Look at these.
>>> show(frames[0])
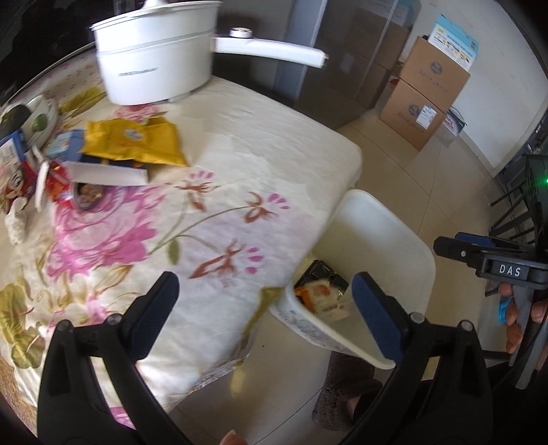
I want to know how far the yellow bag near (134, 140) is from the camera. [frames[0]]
Approx. 19.2 centimetres.
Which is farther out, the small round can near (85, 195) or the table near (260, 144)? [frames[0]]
The table.
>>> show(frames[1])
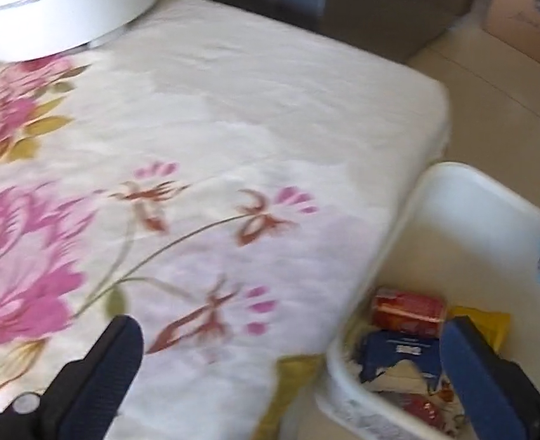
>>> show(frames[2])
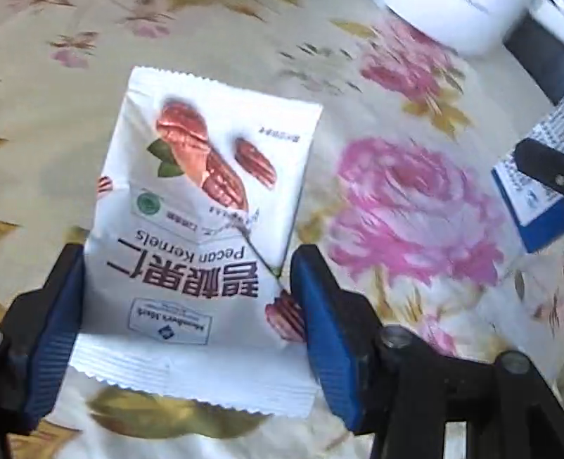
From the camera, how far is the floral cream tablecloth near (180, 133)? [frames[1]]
Approx. 25.7 centimetres.
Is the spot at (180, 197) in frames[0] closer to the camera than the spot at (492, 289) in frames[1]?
Yes.
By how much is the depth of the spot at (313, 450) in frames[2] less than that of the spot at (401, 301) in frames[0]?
8.2 centimetres.
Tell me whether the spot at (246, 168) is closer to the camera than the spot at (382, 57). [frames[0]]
Yes.
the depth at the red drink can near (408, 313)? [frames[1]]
Approx. 42.2 centimetres.
